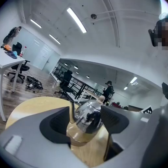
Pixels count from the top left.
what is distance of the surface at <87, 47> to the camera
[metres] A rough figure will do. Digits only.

2.8

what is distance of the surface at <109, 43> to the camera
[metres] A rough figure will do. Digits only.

2.0

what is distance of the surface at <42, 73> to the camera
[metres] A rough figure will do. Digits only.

3.3

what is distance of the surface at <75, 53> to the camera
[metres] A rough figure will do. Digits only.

3.3

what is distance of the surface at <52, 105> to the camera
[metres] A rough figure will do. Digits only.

0.3

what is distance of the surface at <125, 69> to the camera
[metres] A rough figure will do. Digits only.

1.5

